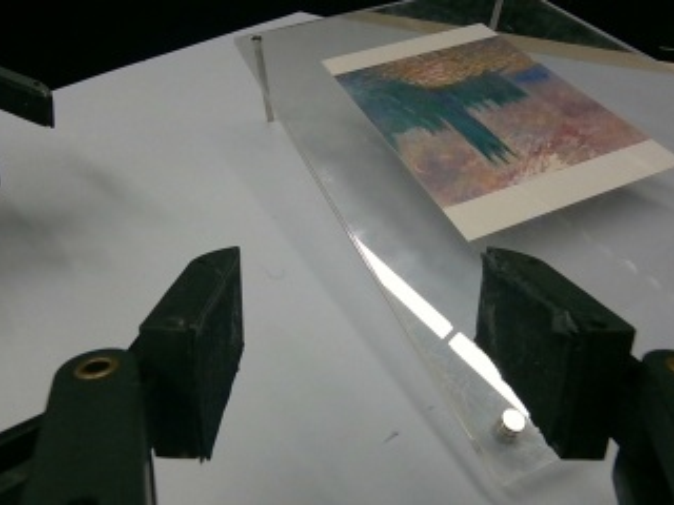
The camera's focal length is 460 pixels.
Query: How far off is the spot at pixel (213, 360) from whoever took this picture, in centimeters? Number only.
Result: 7.8
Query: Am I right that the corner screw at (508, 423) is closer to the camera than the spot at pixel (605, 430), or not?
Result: nope
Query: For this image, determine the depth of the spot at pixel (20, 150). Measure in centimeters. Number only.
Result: 39.3
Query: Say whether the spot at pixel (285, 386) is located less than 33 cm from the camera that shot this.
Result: yep
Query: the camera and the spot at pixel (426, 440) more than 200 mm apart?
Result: nope
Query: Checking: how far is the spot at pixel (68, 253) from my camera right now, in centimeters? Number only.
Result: 27.0
